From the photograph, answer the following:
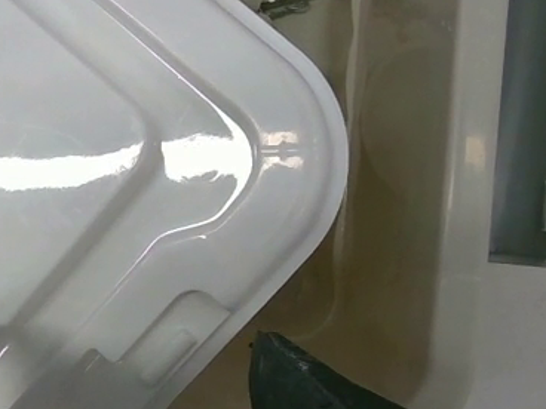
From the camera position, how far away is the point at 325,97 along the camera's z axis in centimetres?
16.0

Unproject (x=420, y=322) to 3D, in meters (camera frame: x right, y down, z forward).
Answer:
(0.036, 0.030, 0.174)

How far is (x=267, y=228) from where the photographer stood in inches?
6.12

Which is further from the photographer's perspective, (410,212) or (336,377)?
(410,212)

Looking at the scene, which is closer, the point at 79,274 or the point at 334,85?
the point at 79,274

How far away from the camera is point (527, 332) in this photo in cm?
31.5

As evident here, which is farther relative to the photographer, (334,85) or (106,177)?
(334,85)

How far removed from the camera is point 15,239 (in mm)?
148

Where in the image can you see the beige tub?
(395, 205)

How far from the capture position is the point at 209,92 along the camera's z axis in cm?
15.7

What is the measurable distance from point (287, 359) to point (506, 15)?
0.103 meters

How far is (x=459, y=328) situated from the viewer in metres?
0.167

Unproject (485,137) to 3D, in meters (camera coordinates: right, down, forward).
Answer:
(0.049, -0.016, 0.171)

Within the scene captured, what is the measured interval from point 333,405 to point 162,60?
9.5 cm

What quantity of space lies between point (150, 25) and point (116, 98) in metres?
0.019

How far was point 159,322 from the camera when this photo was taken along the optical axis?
0.490 feet

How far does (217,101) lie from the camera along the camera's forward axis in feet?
0.516

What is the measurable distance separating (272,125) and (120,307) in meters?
0.056
